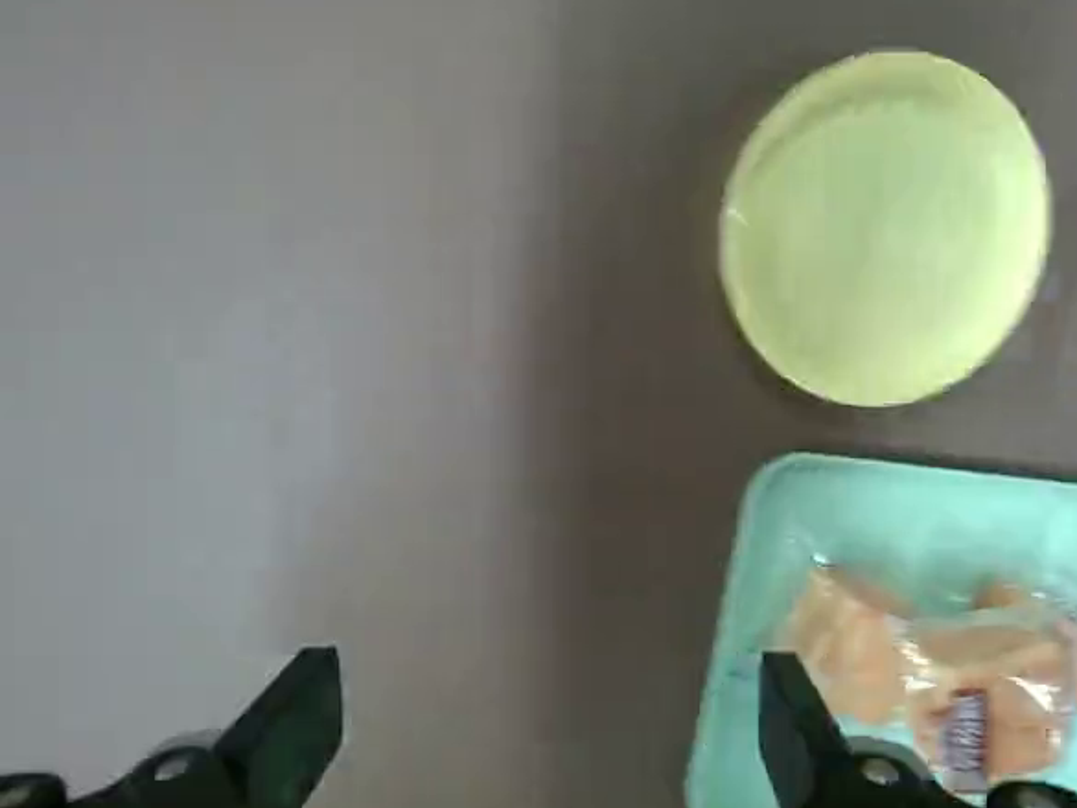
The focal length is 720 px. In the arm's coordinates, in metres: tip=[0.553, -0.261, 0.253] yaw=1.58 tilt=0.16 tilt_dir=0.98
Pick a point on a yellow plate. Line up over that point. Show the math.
Yellow plate: at (886, 221)
Spot straight below the gripper: (523, 423)
Gap right in the picture ≈ 0.203 m
Gap up in the picture ≈ 0.108 m
Picture right, in the arm's axes = (cos(yaw), sin(yaw)) = (cos(1.58), sin(1.58)) = (-0.009, 1.000)
Picture up, in the arm's axes = (-sin(yaw), cos(yaw)) = (-1.000, -0.009)
Move = gap right × picture right + gap up × picture up = 0.203 × (-0.009, 1.000) + 0.108 × (-1.000, -0.009) = (-0.110, 0.202) m
Goal = tip + move = (0.553, -0.261) + (-0.110, 0.202) = (0.443, -0.059) m
Distance to move = √((-0.110)² + 0.202²) = 0.230 m
Already lined up (within 0.02 m)? 0.230 ≥ 0.02, so no
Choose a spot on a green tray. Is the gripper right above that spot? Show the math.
Green tray: at (934, 530)
Spot straight below the gripper: (523, 423)
Gap right in the picture ≈ 0.253 m
Gap up in the picture ≈ -0.078 m
Picture right, in the arm's axes = (cos(yaw), sin(yaw)) = (cos(1.58), sin(1.58)) = (-0.009, 1.000)
Picture up, in the arm's axes = (-sin(yaw), cos(yaw)) = (-1.000, -0.009)
Move = gap right × picture right + gap up × picture up = 0.253 × (-0.009, 1.000) + (-0.078) × (-1.000, -0.009) = (0.076, 0.254) m
Goal = tip + move = (0.553, -0.261) + (0.076, 0.254) = (0.629, -0.007) m
Distance to move = √(0.076² + 0.254²) = 0.265 m
Lined up (within 0.02 m)? 0.265 ≥ 0.02, so no
